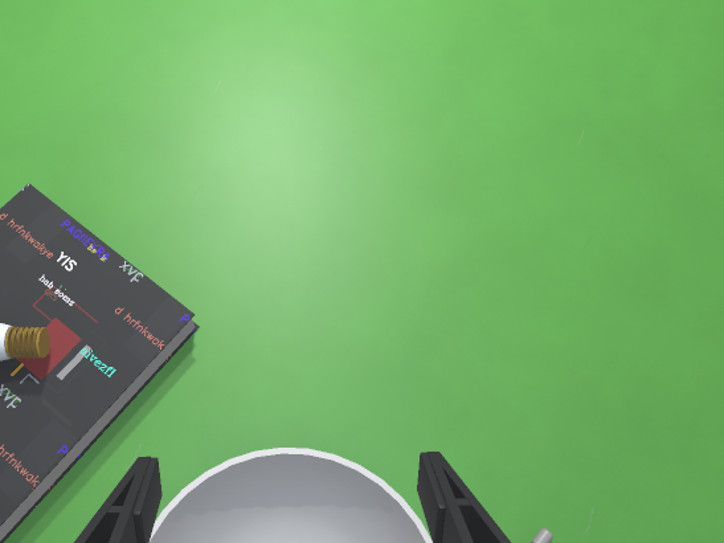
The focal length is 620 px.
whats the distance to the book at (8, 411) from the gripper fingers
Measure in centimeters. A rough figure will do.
around 23 cm

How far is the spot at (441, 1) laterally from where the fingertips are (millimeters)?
right: 116 mm

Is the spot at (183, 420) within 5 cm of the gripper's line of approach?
no

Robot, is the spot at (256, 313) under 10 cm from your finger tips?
no

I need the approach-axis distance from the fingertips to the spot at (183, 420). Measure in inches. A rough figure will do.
around 7 in

